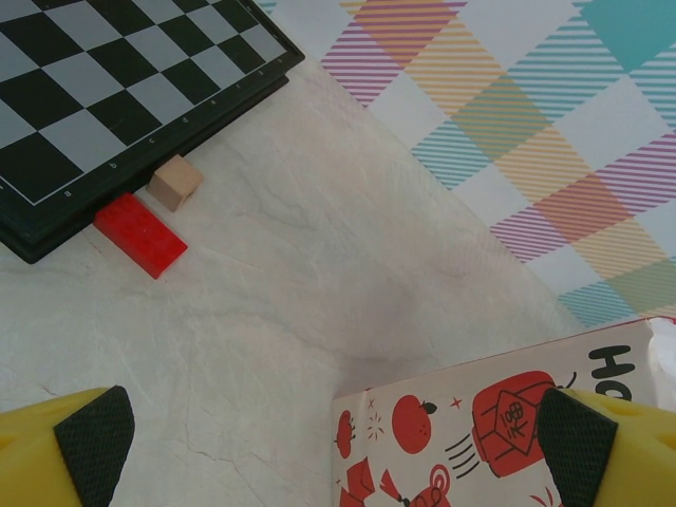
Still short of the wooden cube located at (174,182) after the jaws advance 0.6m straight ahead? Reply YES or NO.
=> NO
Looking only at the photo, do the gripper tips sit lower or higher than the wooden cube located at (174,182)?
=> The gripper tips are lower in the photo.
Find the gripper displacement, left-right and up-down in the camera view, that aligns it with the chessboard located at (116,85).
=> Correction is 0.172m left and 0.050m up.
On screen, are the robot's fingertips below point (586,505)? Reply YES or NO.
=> NO.
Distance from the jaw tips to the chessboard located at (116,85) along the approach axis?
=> That'd be 0.287m.
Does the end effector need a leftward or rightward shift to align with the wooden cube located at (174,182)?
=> Confirmed: left.
